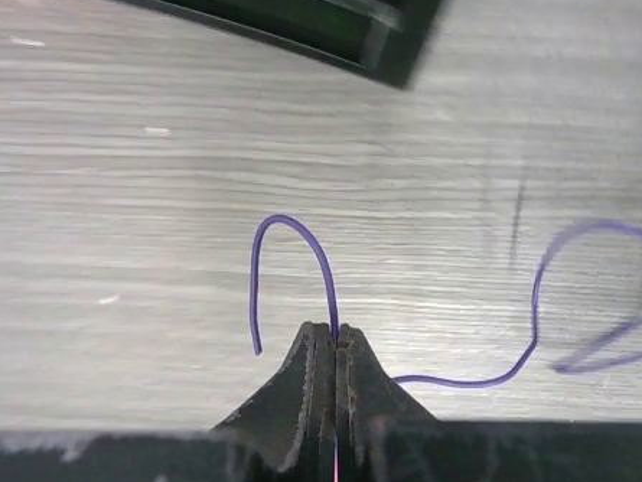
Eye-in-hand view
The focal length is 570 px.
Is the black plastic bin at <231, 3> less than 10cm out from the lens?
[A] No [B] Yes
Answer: A
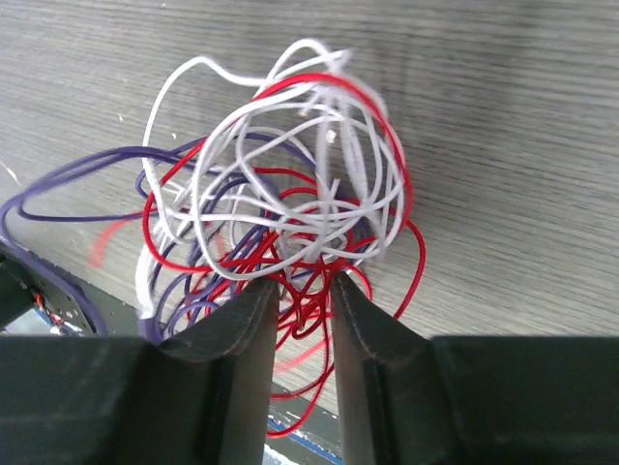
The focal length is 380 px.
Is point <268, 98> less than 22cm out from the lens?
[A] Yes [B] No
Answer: A
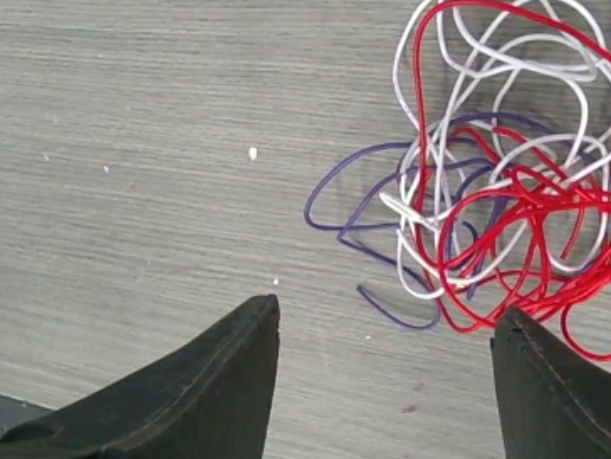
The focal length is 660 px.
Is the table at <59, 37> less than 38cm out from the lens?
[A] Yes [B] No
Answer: A
